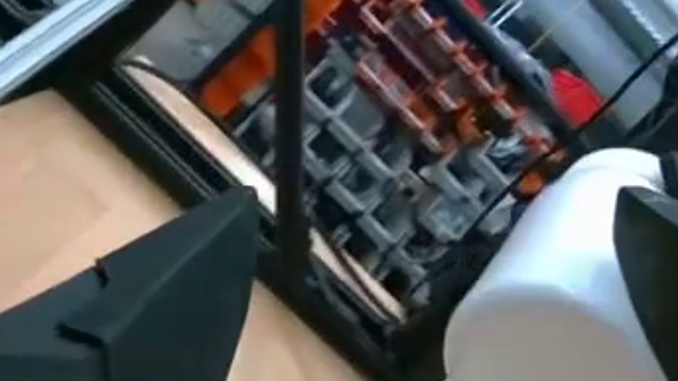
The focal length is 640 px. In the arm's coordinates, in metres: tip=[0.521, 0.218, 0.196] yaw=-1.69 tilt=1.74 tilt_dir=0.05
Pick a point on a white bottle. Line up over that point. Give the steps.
White bottle: at (556, 318)
Spot straight below the gripper: below the image
Gap right in the image ~ 0.033 m
Gap up in the image ~ 0.008 m
Image right, in the arm's axes = (cos(yaw), sin(yaw)) = (cos(-1.69), sin(-1.69)) = (-0.119, -0.993)
Image up, in the arm's axes = (-sin(yaw), cos(yaw)) = (0.993, -0.119)
Move = gap right * image right + gap up * image up = 0.033 * (-0.119, -0.993) + 0.008 * (0.993, -0.119) = (0.004, -0.034) m
Goal = tip + move = (0.521, 0.218) + (0.004, -0.034) = (0.525, 0.184) m
Length of the move = sqrt(0.004**2 + (-0.034)**2) = 0.034 m
Lined up before moving (within 0.02 m)? 0.034 >= 0.02, so no
